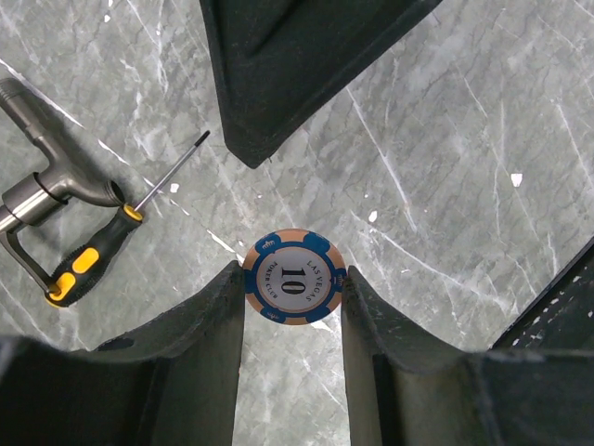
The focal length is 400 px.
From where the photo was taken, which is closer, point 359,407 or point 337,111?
point 359,407

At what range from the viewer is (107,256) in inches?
10.98

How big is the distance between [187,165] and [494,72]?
22.5 cm

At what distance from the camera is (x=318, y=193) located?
11.24 inches

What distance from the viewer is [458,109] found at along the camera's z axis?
0.276m

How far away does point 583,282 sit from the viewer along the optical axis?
286 mm

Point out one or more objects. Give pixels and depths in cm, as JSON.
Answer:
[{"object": "yellow-black screwdriver", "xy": [96, 255], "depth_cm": 27.4}, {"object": "blue-and-orange poker chip", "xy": [293, 269], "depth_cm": 14.6}]

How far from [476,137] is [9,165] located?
13.03 inches

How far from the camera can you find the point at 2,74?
11.13 inches

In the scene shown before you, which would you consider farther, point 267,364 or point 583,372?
point 267,364

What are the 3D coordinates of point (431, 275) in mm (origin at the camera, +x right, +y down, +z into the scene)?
(99, 38, 290)

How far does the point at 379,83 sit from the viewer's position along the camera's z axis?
27.5 centimetres

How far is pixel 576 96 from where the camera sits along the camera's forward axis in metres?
0.272

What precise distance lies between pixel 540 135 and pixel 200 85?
24.2 cm

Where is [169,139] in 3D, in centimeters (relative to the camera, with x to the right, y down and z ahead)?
(-8.9, -5.8, 28.4)

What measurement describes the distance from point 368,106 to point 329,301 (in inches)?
6.83

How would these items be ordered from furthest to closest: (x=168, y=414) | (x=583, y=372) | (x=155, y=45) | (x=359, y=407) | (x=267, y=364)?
1. (x=267, y=364)
2. (x=155, y=45)
3. (x=359, y=407)
4. (x=168, y=414)
5. (x=583, y=372)

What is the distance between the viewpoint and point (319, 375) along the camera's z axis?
30.1 centimetres
